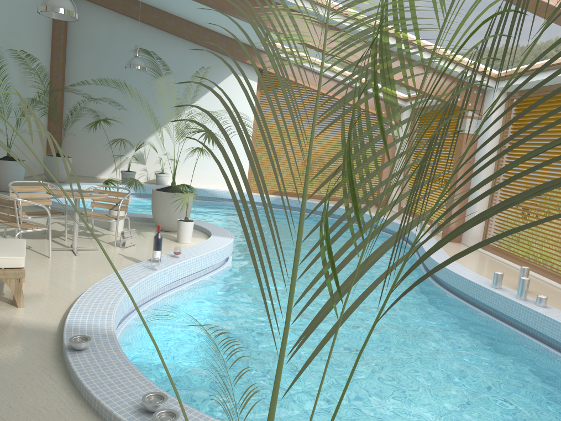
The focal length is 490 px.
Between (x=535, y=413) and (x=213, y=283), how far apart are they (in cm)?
379

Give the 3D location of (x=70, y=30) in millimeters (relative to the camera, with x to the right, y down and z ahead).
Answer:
(-5860, -5026, 13693)

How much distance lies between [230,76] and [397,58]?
13.7 metres

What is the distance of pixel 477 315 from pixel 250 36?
30.5ft

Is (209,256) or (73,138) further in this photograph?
(73,138)

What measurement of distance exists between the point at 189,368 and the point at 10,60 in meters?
10.2

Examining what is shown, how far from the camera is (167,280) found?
18.2 ft

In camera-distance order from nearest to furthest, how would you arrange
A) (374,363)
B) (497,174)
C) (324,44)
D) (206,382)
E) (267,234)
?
(497,174) < (324,44) < (206,382) < (374,363) < (267,234)

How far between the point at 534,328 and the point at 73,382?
4.77 m

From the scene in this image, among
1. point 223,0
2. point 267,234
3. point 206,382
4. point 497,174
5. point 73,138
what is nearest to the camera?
point 497,174

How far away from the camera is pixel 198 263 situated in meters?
6.19

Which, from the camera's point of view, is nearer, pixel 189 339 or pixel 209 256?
pixel 189 339

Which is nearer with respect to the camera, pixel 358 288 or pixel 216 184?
pixel 358 288

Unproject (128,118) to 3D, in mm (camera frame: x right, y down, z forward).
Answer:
(-4390, -2665, 14168)

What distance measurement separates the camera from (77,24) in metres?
13.7

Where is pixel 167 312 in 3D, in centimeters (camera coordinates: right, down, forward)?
(-116, 105, 506)

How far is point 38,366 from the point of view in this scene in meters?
3.16

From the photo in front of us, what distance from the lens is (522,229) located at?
469 mm

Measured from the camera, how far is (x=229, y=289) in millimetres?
6074

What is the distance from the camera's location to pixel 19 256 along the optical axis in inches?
159

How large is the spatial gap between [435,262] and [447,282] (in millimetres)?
530

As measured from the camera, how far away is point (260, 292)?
19.9 feet

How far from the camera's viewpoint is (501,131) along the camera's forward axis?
541 millimetres
